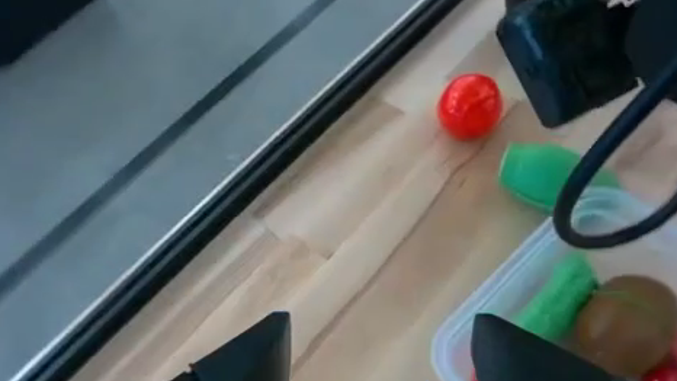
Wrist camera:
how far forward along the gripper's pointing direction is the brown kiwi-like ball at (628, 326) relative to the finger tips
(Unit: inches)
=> I'd say 5.8 inches.
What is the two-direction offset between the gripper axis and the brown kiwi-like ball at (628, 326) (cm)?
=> Shift 15.9 centimetres to the right and 8.0 centimetres down.
